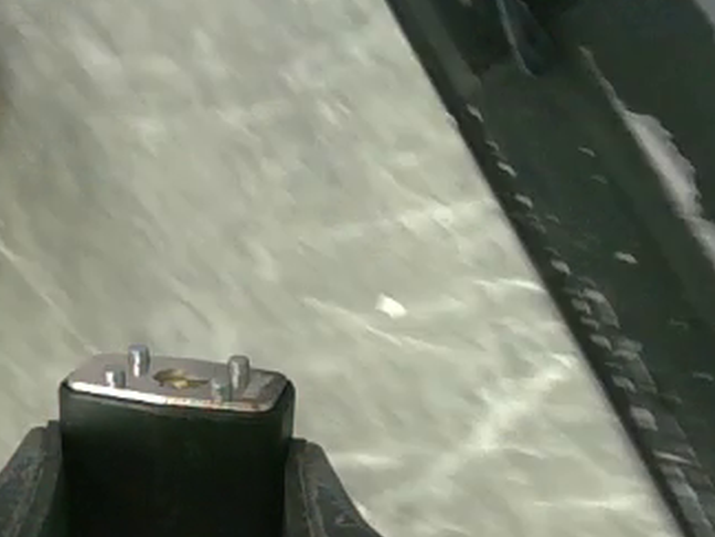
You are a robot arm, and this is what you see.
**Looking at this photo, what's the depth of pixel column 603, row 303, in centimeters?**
46.5cm

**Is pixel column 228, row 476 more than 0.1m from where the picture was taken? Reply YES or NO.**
YES

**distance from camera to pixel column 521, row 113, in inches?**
20.2in

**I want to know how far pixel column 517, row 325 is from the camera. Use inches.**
18.9in

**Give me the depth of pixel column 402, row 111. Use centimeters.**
54.6cm

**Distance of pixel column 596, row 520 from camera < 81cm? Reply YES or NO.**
YES

